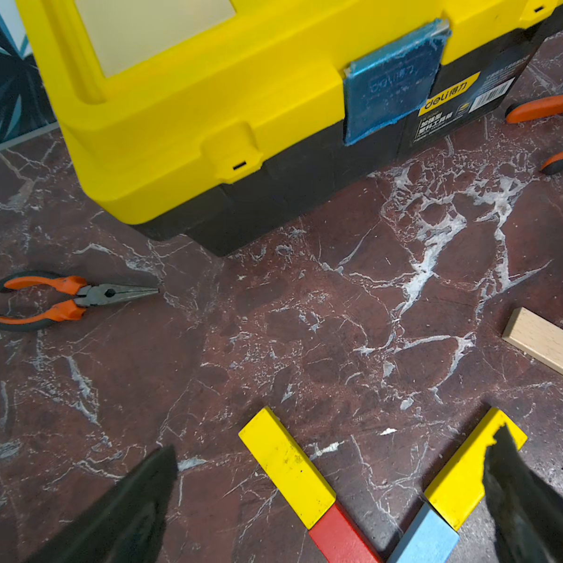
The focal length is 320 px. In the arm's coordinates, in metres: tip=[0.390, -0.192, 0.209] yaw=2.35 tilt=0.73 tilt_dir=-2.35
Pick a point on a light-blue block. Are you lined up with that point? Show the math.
Light-blue block: at (429, 540)
Going straight down, the gripper lands at: (330, 401)
Gap right in the picture: about 0.077 m
Gap up in the picture: about -0.094 m
Picture right, in the arm's axes = (cos(yaw), sin(yaw)) = (cos(2.35), sin(2.35)) = (-0.703, 0.711)
Picture up, in the arm's axes = (-sin(yaw), cos(yaw)) = (-0.711, -0.703)
Move = gap right * picture right + gap up * picture up = 0.077 * (-0.703, 0.711) + (-0.094) * (-0.711, -0.703) = (0.013, 0.121) m
New position = tip + move = (0.390, -0.192) + (0.013, 0.121) = (0.403, -0.071) m
Distance to move = sqrt(0.013^2 + 0.121^2) = 0.122 m
Lined up (within 0.02 m)? 0.122 >= 0.02, so no
